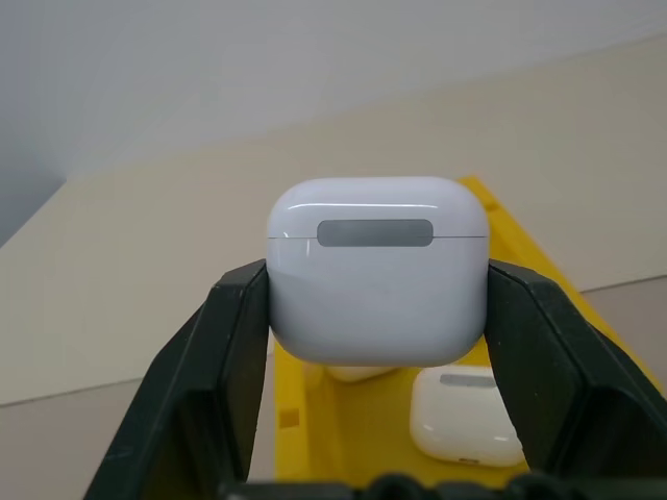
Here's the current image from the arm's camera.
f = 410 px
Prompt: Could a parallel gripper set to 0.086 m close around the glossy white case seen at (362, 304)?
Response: yes

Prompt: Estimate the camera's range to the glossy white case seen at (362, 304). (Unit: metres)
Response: around 0.09 m

